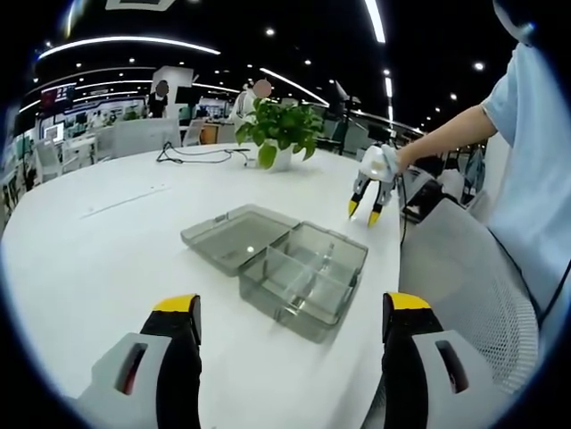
What's the z-distance of the point at <202, 269> from the camera (mm)? Just the number.
229
Range to the point at <179, 229> (mm)? Just the number.
294
Locate any box and estimate the distance from the camera (mm).
<343, 260>, 289 millimetres
